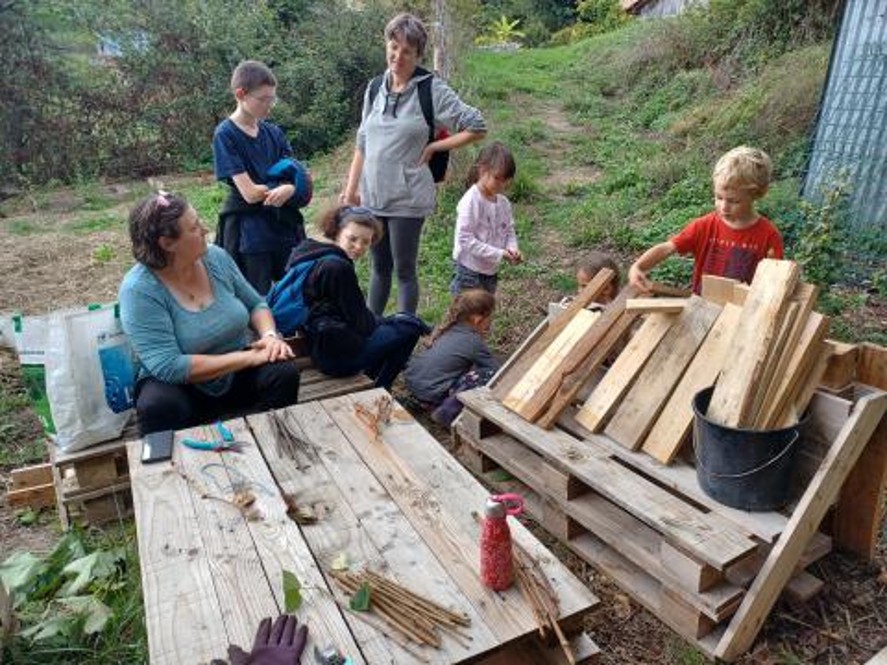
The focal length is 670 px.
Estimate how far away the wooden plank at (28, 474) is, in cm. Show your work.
Edges: (9, 480), (52, 472)
True span ~ 22.6 cm
Span in pixels = sqrt((52 - 9)**2 + (480 - 472)**2) = 44 px
Distance = focal length * true span / span in pixels = 670 * 22.6 / 44 = 344.1 cm
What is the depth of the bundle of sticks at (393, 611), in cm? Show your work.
Edges: (331, 570), (469, 638)
True span ~ 42.5 cm
Span in pixels = sqrt((469 - 331)**2 + (638 - 570)**2) = 154 px
Distance = focal length * true span / span in pixels = 670 * 42.5 / 154 = 184.9 cm
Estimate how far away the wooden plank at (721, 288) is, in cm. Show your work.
Edges: (701, 287), (734, 294)
True span ~ 15.3 cm
Span in pixels = sqrt((734 - 701)**2 + (294 - 287)**2) = 34 px
Distance = focal length * true span / span in pixels = 670 * 15.3 / 34 = 301.5 cm
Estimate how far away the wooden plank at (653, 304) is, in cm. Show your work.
Edges: (625, 305), (686, 305)
True span ~ 27.6 cm
Span in pixels = 686 - 625 = 61 px
Distance = focal length * true span / span in pixels = 670 * 27.6 / 61 = 303.1 cm
